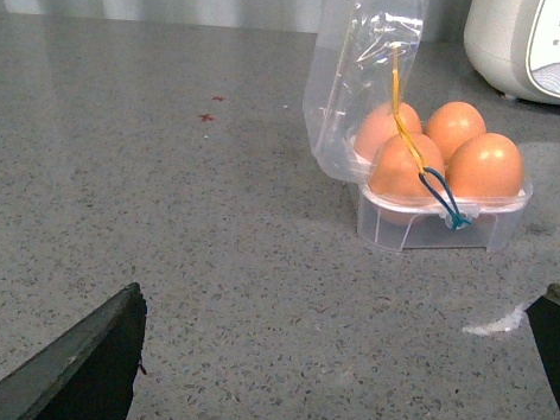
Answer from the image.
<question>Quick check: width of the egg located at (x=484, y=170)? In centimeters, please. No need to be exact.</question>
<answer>4 centimeters.</answer>
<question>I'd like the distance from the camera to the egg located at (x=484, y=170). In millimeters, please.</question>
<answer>255 millimeters.</answer>
